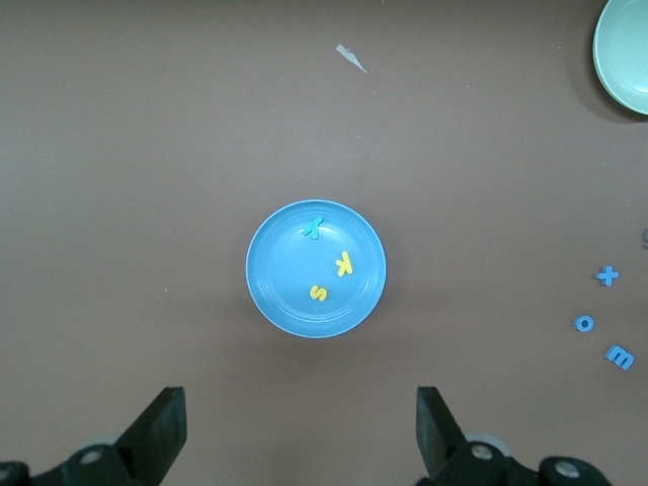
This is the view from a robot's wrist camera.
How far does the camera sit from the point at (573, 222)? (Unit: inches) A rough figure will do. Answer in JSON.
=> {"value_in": 23}
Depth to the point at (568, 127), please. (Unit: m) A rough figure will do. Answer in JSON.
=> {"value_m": 0.56}
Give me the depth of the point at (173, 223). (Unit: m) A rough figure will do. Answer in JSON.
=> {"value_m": 0.57}
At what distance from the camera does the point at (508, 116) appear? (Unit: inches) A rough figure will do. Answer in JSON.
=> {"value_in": 22}
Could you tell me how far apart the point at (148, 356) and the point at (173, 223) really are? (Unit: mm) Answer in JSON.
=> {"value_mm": 207}
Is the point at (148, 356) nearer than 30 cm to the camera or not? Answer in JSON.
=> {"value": false}
